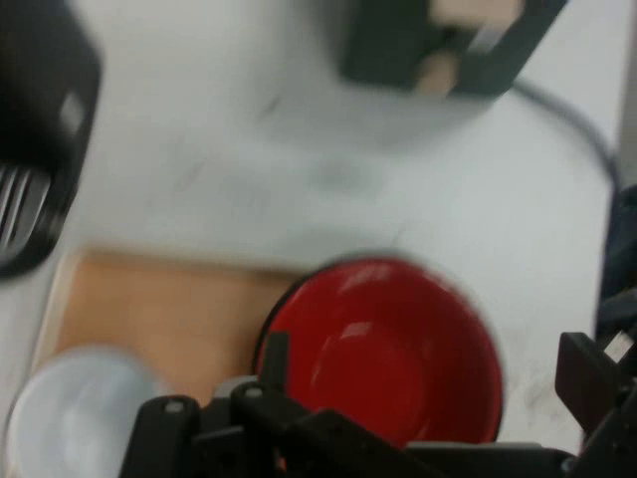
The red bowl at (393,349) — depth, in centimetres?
Approximately 42.1 cm.
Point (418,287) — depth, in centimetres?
Approximately 38.7 cm.
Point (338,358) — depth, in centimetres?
Approximately 42.1 cm.
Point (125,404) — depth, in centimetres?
Approximately 39.8 cm.
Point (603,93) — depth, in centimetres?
Approximately 51.8 cm.
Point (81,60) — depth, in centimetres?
Approximately 44.1 cm.
